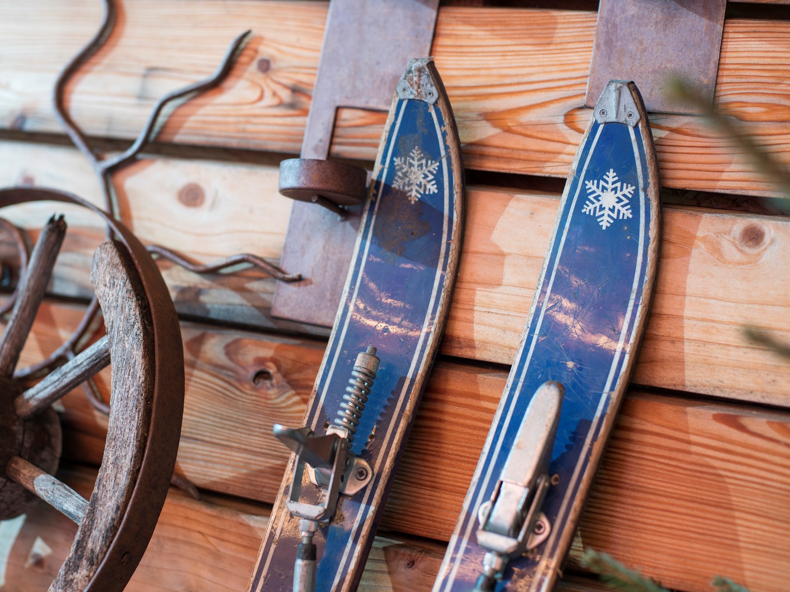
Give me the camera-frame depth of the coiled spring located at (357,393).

Approximately 84.4 cm.

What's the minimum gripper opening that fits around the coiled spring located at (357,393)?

Approximately 2.0 cm.

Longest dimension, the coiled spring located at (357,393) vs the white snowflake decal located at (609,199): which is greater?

The coiled spring.

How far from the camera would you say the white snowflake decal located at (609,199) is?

Approximately 86.7 cm.

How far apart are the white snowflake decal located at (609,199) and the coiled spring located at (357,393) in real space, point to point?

Approximately 27.8 cm.

